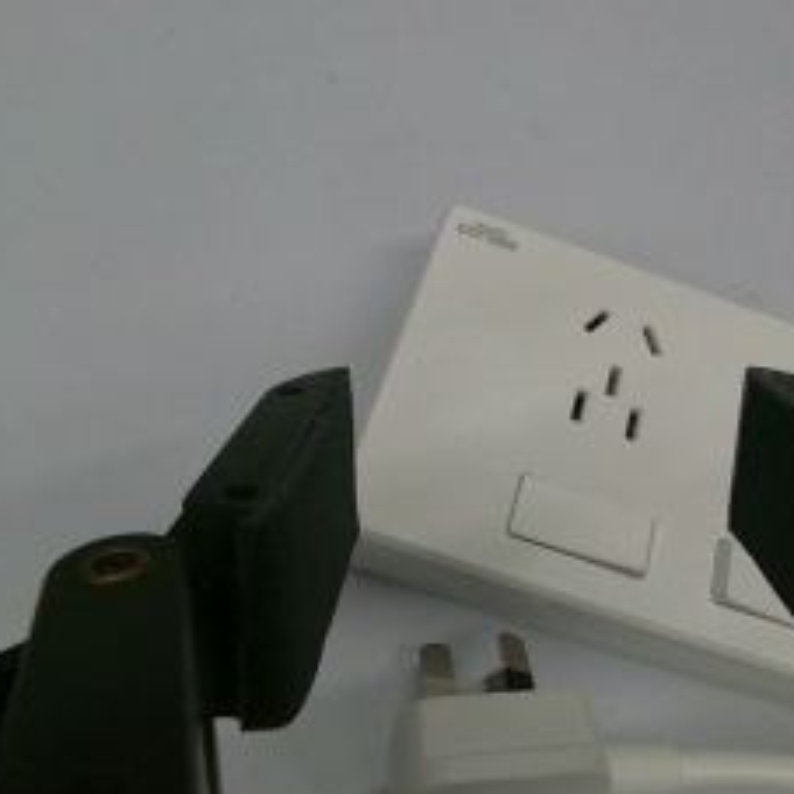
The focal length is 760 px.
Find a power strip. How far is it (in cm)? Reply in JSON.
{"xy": [543, 449], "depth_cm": 16.1}
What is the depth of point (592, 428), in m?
0.165
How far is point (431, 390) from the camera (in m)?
0.162
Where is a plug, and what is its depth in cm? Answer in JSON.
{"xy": [498, 771], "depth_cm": 12.1}
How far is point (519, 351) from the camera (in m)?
0.170
